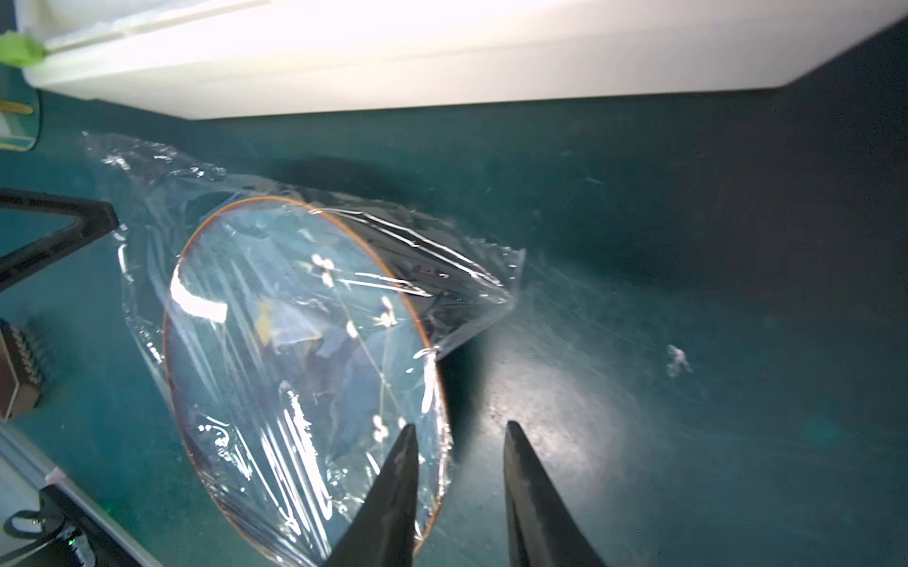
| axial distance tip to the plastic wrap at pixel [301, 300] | 8.2 centimeters |
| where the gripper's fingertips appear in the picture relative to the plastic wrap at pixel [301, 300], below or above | below |
